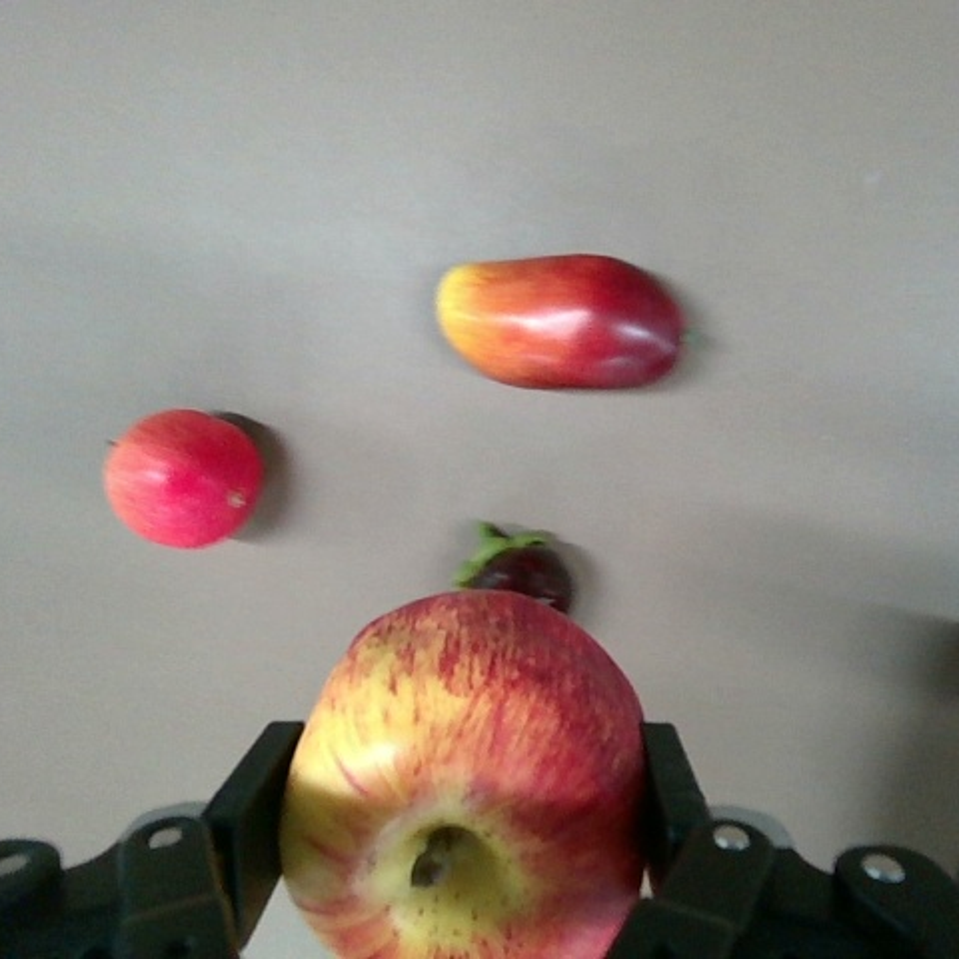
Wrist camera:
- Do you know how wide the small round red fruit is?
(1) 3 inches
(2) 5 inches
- (1) 3 inches
